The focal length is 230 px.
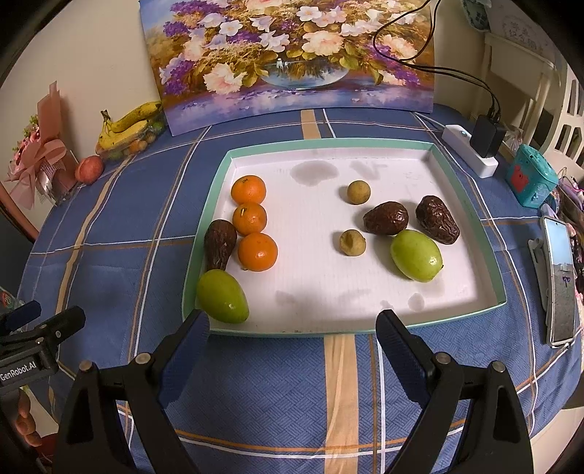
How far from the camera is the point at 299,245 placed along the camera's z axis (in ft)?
0.71

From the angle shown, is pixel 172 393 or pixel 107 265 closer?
pixel 172 393

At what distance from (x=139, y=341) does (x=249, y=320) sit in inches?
5.10

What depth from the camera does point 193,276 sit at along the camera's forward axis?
0.19 metres

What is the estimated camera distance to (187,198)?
280mm

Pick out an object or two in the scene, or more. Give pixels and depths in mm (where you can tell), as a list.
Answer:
- flower painting (292, 58): 303 mm
- green mango (223, 301): 165 mm
- brown avocado (219, 243): 201 mm
- phone (558, 288)

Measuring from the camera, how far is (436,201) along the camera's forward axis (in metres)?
0.19

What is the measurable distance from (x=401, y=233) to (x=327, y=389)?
0.14 meters

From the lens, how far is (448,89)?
0.35 meters

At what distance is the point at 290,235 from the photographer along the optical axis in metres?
0.22

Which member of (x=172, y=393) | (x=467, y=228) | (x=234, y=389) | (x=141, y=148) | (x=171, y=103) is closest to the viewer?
(x=172, y=393)

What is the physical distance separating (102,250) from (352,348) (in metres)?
0.36

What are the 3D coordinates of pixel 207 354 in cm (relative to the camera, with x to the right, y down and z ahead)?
(-7.4, 9.2, 17.2)

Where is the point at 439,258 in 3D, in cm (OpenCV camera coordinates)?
(12.2, 0.7, 15.5)

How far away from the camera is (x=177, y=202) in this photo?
0.921 feet

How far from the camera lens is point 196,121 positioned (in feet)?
1.28

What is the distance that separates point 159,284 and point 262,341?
0.442 ft

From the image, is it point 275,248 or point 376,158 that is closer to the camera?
point 275,248
